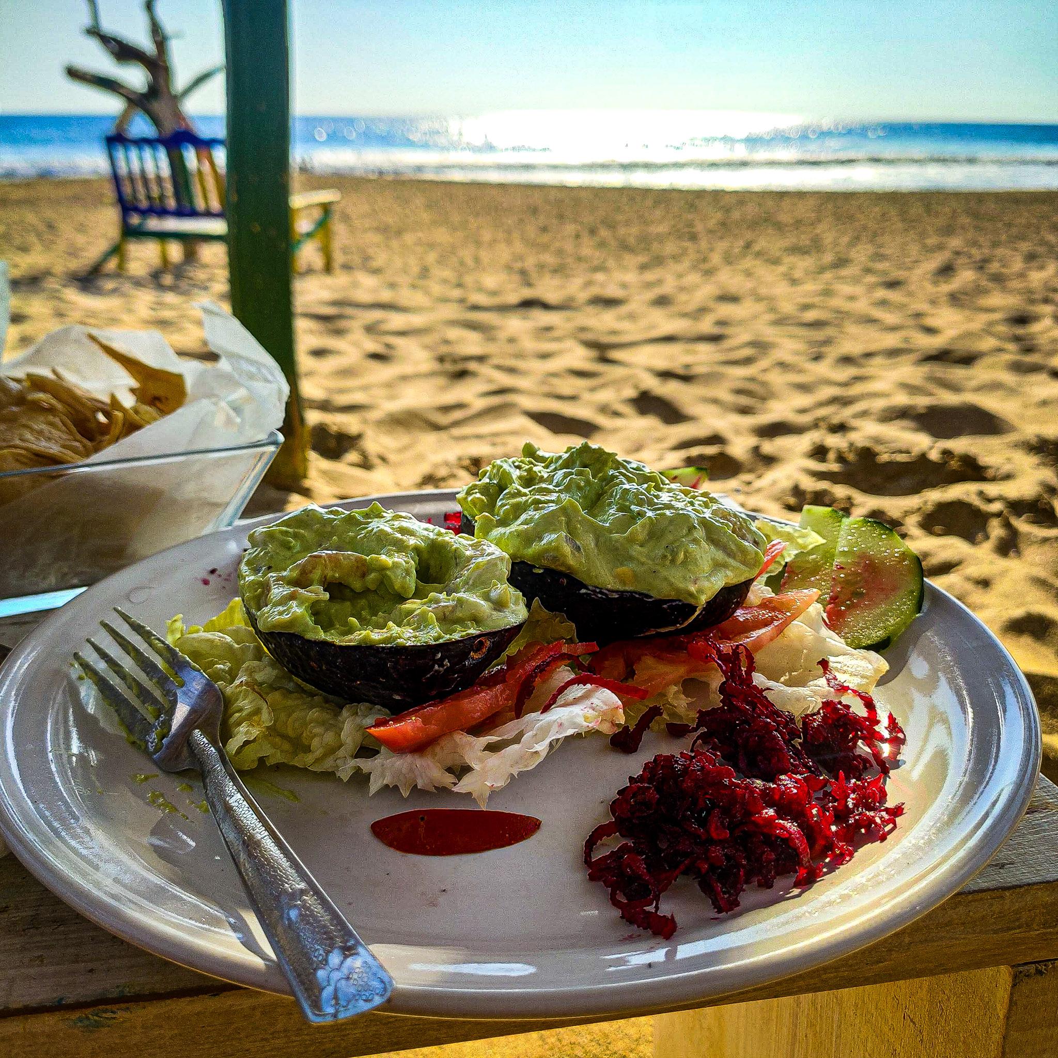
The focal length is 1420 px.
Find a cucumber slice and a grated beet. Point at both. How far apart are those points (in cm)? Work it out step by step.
Cucumber slice: pixel (873, 584), depth ≈ 42.7 cm
Grated beet: pixel (746, 799), depth ≈ 32.2 cm
Gap across the image ≈ 7.0 cm
Depth gap = 42.7 − 32.2 = 10.5 cm
Distance = √(gap across the image² + depth gap²) = √(7.0² + 10.5²) = 12.6 cm
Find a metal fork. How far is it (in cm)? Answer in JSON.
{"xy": [246, 831], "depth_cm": 30.9}
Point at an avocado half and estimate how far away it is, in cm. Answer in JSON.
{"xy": [618, 605], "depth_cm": 38.2}
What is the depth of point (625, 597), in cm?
37.9
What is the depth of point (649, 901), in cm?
30.7
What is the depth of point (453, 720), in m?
0.355
